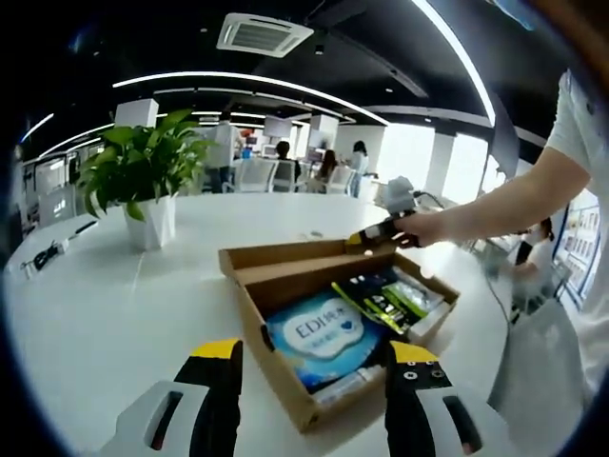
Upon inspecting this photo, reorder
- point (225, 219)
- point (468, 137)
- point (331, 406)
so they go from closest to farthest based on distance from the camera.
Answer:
point (331, 406), point (225, 219), point (468, 137)

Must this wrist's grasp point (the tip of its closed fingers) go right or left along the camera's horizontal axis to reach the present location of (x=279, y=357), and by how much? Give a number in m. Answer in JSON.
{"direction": "left", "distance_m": 0.026}

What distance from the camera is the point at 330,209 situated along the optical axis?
36.59 inches

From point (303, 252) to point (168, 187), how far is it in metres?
0.340

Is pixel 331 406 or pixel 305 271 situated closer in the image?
pixel 331 406

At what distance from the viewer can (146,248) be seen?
1.209 ft

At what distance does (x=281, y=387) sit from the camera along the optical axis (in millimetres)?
156

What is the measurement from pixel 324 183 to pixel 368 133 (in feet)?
10.725

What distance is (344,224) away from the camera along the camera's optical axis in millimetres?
768

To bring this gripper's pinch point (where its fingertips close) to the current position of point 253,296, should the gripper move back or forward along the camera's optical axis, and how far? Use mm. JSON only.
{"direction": "forward", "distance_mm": 97}

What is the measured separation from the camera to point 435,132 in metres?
3.554

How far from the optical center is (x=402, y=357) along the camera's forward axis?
0.278 ft

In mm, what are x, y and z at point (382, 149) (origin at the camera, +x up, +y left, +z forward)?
(2721, -1849, 4806)

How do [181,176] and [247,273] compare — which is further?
[181,176]

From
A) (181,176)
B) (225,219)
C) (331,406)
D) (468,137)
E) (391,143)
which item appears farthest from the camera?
(391,143)

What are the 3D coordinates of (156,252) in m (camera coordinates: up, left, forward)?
(-0.007, 0.374, 0.370)

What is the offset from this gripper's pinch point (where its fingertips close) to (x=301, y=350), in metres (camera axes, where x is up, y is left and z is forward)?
(-0.063, 0.012, 0.082)

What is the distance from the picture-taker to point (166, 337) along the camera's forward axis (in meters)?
0.202

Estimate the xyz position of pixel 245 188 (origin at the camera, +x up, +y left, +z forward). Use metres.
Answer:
(0.682, 0.769, 2.069)

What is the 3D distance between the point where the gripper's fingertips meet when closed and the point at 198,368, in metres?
0.076

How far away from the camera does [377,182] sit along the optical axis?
4.556m

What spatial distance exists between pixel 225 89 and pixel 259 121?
2.293 m

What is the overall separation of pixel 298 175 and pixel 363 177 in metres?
1.843

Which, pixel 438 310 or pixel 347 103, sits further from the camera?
pixel 347 103

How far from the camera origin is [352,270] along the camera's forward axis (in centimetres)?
31.1

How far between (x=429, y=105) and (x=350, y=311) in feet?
14.334

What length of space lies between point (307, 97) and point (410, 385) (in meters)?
5.796
